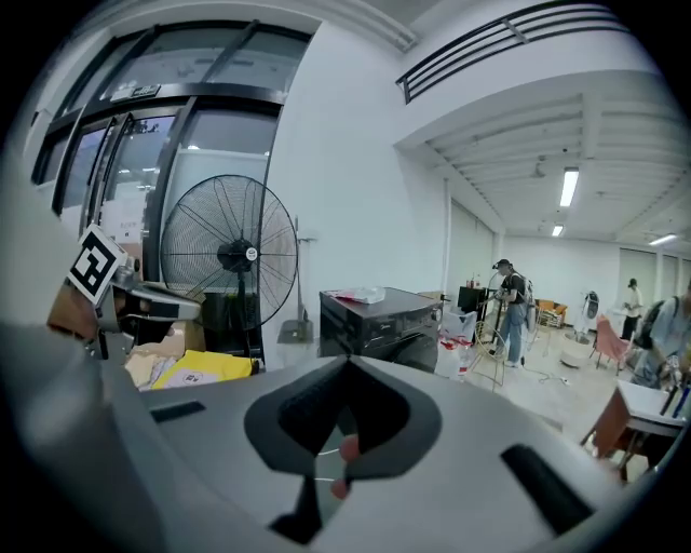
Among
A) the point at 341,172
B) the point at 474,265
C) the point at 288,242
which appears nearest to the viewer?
the point at 288,242

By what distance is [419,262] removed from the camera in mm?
1938

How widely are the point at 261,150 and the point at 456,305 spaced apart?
12.367ft

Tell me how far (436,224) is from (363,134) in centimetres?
148.8

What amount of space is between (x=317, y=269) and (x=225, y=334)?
1146 millimetres

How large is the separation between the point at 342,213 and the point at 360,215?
17.8 cm

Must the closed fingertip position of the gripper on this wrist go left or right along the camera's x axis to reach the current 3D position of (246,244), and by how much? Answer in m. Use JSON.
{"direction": "left", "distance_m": 0.529}

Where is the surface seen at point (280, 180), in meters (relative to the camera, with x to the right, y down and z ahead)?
(-0.502, -0.701, 1.048)

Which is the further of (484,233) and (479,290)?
(484,233)

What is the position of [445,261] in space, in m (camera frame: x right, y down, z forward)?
(1.453, -0.214, 2.234)

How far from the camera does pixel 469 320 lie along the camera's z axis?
1.71 m

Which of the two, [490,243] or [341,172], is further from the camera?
[490,243]

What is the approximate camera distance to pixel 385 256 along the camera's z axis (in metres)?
1.64

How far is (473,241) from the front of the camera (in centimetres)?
318.6

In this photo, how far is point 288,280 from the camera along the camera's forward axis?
112.5 centimetres

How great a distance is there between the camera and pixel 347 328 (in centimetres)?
71.8

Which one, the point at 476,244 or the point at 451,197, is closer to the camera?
the point at 451,197

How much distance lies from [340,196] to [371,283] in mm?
859

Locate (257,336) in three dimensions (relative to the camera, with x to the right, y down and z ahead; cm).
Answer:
(-87.9, 58.2, 140.3)

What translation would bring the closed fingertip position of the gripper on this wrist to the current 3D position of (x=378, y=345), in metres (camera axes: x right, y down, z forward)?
(0.132, 0.236, 0.540)

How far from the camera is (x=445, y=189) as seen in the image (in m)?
2.15

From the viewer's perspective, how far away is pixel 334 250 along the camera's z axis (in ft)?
4.40

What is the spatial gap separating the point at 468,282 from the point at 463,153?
81.17 inches

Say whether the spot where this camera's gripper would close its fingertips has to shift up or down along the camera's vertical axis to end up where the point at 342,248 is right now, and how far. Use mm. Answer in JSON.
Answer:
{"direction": "up", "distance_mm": 286}

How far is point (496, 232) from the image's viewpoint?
4143 mm

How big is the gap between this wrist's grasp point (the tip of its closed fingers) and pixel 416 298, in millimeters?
941

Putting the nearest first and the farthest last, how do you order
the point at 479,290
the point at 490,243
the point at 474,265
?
the point at 479,290 → the point at 474,265 → the point at 490,243
